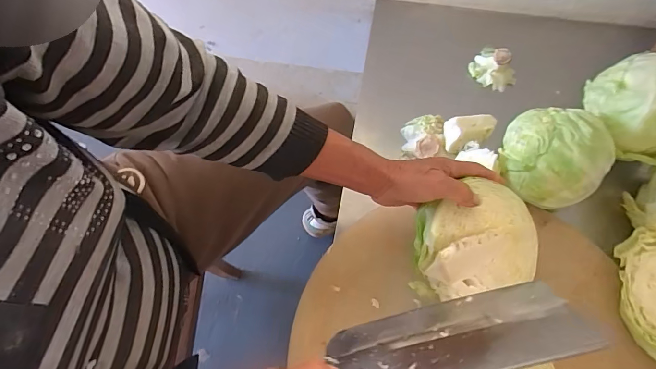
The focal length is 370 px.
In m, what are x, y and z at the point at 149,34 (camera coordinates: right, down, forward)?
(-0.119, -0.100, 0.245)

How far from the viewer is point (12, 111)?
0.553ft

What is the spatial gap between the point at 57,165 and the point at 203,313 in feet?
2.571

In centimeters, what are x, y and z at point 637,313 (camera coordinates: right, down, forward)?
(33.2, 13.8, 39.5)

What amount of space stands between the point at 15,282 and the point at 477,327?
12.47 inches

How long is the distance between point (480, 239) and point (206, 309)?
732 mm

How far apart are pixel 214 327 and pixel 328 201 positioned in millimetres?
432

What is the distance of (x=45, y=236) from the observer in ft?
0.669

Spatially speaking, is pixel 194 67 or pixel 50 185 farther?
pixel 194 67

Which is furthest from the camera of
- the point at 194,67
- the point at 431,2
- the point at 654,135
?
the point at 431,2

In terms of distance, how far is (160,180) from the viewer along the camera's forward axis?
450 millimetres

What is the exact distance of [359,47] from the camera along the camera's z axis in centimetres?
77.4

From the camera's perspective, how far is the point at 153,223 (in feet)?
1.194

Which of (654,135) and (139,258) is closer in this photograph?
(139,258)

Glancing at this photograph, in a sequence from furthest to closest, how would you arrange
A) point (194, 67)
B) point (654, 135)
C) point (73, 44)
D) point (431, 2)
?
point (431, 2) > point (654, 135) > point (194, 67) > point (73, 44)

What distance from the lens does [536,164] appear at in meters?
0.442

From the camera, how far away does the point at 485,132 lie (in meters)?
0.534

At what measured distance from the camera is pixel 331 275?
458 millimetres

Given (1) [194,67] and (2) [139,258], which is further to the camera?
(2) [139,258]

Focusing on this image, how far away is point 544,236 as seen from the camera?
0.473 m

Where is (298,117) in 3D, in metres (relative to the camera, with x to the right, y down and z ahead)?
(-0.029, -0.066, 0.364)

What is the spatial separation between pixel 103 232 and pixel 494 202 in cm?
36.5

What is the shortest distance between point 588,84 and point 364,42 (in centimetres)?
40.8
